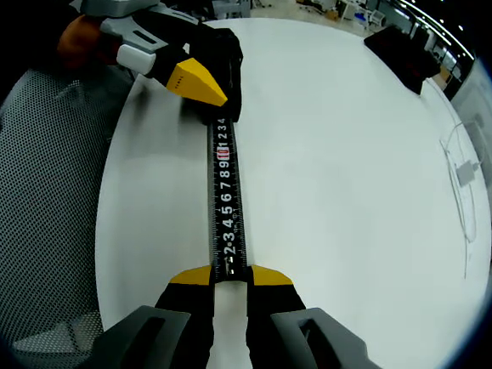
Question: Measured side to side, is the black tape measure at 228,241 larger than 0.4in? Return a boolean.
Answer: true

